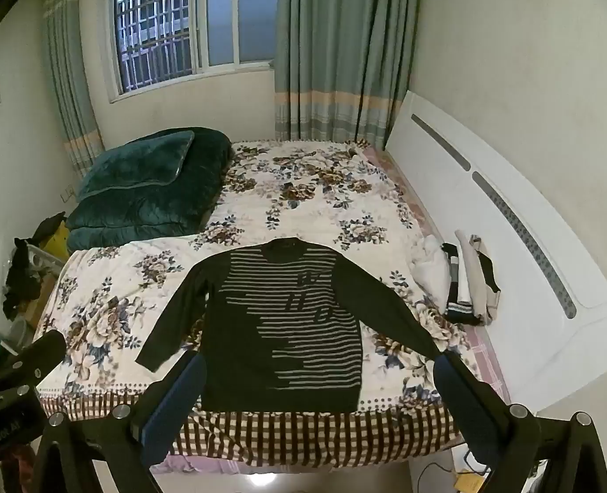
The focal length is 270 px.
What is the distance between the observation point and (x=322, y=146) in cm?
166.5

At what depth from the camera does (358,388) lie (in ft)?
2.14

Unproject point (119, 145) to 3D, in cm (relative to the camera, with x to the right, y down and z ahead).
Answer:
(-159.7, -91.3, 183.3)

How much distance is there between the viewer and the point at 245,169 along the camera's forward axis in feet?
4.74

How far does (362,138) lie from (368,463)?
74.96 inches

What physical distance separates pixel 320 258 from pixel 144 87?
6.671ft

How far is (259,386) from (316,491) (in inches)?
23.84

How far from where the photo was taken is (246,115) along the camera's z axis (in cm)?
180.7

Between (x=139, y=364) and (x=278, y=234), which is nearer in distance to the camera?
(x=139, y=364)

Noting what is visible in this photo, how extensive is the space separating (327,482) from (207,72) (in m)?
2.54

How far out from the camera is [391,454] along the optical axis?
1.724 feet

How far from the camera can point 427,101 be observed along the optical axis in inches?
50.85

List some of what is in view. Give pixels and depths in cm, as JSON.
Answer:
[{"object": "dark long-sleeved sweater", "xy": [286, 323], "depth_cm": 80.9}, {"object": "folded green quilt", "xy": [147, 190], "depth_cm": 110.4}, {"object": "floral bed cover", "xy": [102, 309], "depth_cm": 81.6}, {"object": "white headboard", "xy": [520, 222], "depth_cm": 68.7}]

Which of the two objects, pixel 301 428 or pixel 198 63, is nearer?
pixel 301 428

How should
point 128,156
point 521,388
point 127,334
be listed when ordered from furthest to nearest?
1. point 128,156
2. point 127,334
3. point 521,388

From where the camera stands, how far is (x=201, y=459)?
523 millimetres

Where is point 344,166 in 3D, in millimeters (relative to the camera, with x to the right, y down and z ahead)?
(229, -458, 1484)

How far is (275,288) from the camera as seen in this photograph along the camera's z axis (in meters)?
0.91
